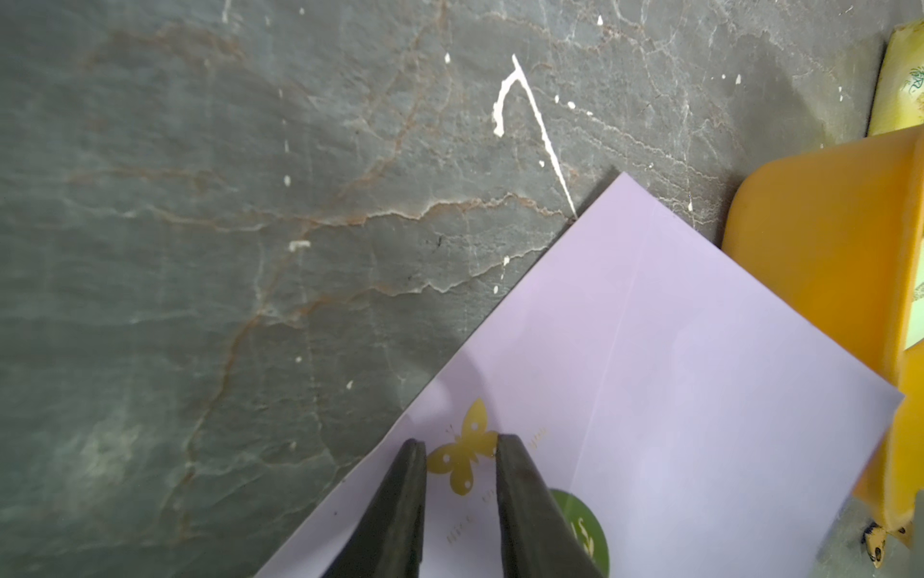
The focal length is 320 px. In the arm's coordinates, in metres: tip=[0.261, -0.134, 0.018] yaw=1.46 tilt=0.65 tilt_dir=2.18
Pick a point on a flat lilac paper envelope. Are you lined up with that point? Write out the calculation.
Flat lilac paper envelope: pixel (675, 376)
Spot straight below the gripper: (451, 449)
Offset right in the picture ≈ 0.099 m
Offset up in the picture ≈ 0.009 m
Picture right, in the arm's axes = (cos(yaw), sin(yaw)) = (cos(1.46), sin(1.46)) = (0.111, 0.994)
Picture up, in the arm's axes = (-sin(yaw), cos(yaw)) = (-0.994, 0.111)
Move = offset right × picture right + offset up × picture up = 0.099 × (0.111, 0.994) + 0.009 × (-0.994, 0.111) = (0.002, 0.099) m
Target = tip + move = (0.261, -0.134) + (0.002, 0.099) = (0.263, -0.035) m
Length of the move = √(0.002² + 0.099²) = 0.099 m
Lined up (within 0.02 m)? 0.099 ≥ 0.02, so no
